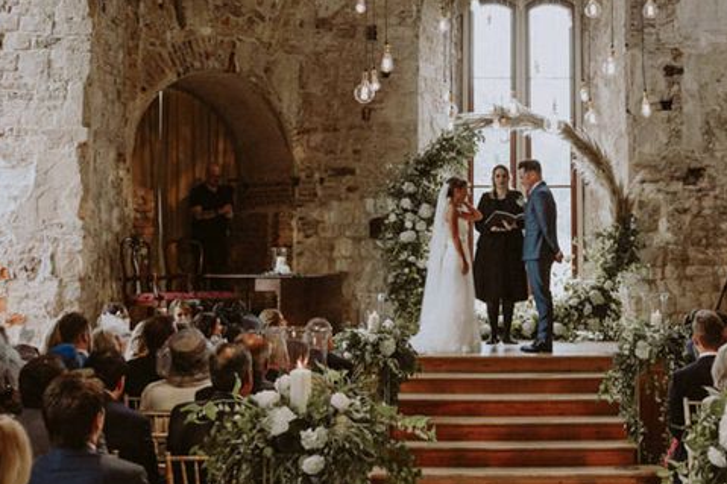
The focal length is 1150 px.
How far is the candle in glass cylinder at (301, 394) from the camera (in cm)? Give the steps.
Opposite edges: (300, 366), (301, 417)
True size ≈ 19.0 cm
Apparent size = sqrt((301 - 300)^2 + (417 - 366)^2) = 51 px
Depth = focal length * true size / apparent size = 1150 * 19.0 / 51 = 428.4 cm
